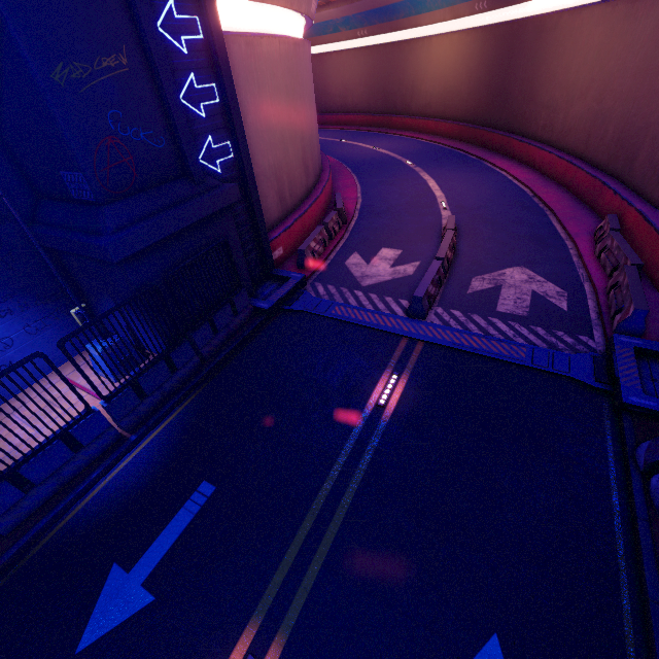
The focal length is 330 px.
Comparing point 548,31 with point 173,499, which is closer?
point 173,499

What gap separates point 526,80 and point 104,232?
90.2ft

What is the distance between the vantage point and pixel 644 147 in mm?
13188

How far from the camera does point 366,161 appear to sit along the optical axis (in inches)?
1097

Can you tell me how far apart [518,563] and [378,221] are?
1528 cm

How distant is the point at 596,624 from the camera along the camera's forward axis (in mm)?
4824

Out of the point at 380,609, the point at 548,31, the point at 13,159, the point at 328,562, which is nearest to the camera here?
the point at 380,609

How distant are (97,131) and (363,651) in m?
10.9

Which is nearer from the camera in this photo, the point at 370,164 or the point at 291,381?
the point at 291,381

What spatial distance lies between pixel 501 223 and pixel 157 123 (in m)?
14.6

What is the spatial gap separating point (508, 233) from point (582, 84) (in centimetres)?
1034

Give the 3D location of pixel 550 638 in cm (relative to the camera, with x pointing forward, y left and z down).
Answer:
(475, -319, 446)

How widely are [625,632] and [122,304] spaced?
1046 cm

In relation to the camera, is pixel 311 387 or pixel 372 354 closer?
pixel 311 387

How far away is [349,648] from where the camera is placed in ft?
16.0

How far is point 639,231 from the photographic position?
11984 millimetres

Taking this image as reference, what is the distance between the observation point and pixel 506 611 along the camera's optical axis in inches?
198

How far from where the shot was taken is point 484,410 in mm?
7824

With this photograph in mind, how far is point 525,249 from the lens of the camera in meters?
13.6

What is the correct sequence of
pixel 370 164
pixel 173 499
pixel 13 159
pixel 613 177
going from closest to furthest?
pixel 173 499 → pixel 13 159 → pixel 613 177 → pixel 370 164

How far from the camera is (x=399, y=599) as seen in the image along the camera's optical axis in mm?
5258

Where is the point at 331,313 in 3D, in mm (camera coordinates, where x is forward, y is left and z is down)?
(11305, -53, -548)

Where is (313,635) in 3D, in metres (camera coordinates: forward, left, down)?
(5.02, 0.24, 4.67)
